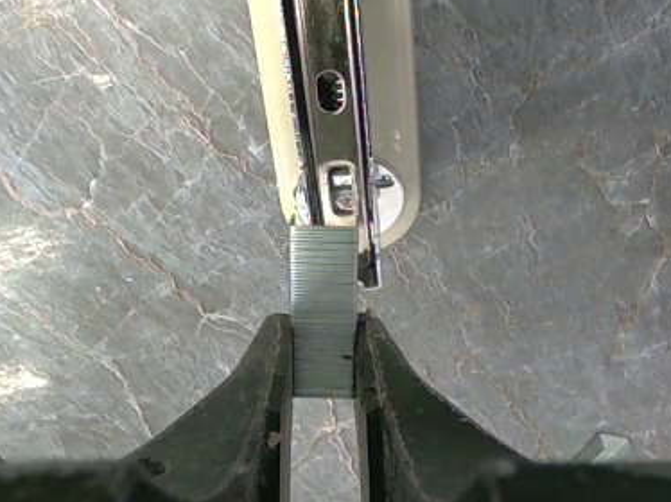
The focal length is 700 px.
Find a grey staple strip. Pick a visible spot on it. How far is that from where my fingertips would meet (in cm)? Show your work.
Where the fingertips would meet: at (323, 331), depth ≈ 14.9 cm
Grey staple strip: at (323, 251), depth ≈ 13.2 cm
Ahead = object depth - fingertip depth = 13.2 - 14.9 = -1.7 cm
Right of the fingertips ≈ 0.0 cm
Down from the fingertips ≈ -1.7 cm
Total distance = √(ahead² + right² + down²) = √((-1.7)² + 0.0² + (-1.7)²) = 2.4 cm
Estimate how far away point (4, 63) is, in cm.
16.9
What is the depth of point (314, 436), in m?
0.264
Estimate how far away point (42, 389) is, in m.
0.252
